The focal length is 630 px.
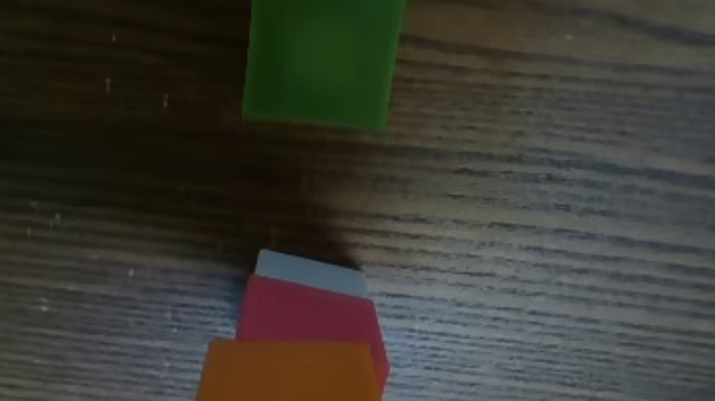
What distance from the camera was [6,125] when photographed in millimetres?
136

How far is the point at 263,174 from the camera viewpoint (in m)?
0.14

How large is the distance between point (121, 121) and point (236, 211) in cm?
3.3

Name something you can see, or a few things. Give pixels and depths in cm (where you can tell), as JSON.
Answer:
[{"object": "red cube", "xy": [316, 322]}, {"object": "green cube", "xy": [326, 43], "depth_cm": 11.2}]

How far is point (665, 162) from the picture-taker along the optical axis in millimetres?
150

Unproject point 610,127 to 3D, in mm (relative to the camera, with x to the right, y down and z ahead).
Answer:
(54, -15, 147)

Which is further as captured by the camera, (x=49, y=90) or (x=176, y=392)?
(x=176, y=392)

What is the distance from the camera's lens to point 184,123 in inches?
5.47

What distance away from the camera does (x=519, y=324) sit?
159 millimetres

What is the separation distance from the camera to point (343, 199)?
0.15 meters

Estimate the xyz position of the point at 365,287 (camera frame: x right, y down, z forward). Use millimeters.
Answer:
(1, 21, 150)

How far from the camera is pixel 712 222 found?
0.508 feet

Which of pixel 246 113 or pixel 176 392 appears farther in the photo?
pixel 176 392

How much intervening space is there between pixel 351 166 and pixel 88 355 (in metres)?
0.08

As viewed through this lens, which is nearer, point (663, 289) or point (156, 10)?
point (156, 10)

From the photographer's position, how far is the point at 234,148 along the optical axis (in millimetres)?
141

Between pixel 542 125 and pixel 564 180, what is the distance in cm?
1.4

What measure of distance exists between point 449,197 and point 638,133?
0.04 meters
